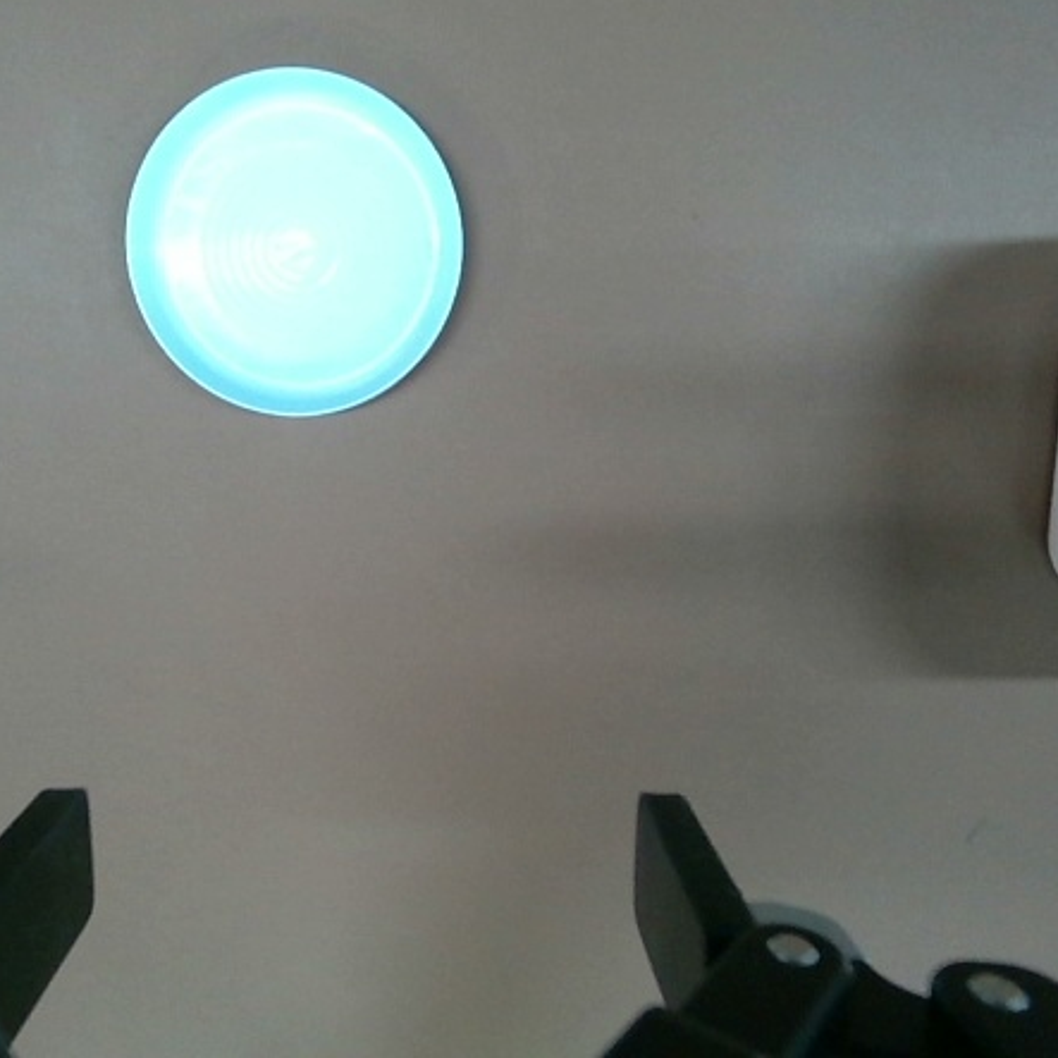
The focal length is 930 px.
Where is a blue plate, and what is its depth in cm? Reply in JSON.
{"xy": [294, 216], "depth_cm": 51.2}
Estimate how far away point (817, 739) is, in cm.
57.0
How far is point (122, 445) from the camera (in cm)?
54.8
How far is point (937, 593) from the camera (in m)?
0.549
